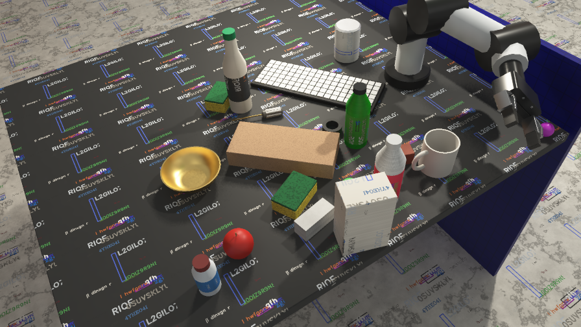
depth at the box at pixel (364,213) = 79.4 centimetres
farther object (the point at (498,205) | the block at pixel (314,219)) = The point at (498,205)
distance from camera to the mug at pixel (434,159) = 97.3 centimetres
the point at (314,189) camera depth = 98.6 centimetres
